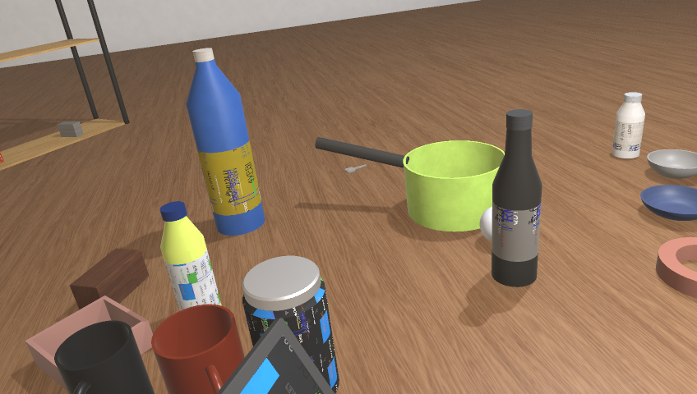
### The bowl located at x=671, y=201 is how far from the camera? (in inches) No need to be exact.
Around 33 inches.

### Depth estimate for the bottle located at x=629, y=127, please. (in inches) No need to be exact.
Around 39 inches.

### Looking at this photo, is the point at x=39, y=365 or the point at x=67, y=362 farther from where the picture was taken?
The point at x=39, y=365.

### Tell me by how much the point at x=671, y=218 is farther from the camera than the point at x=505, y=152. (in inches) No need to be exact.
Around 6 inches.

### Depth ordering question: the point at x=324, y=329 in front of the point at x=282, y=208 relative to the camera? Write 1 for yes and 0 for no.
1

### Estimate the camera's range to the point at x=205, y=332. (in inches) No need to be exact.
Around 22 inches.

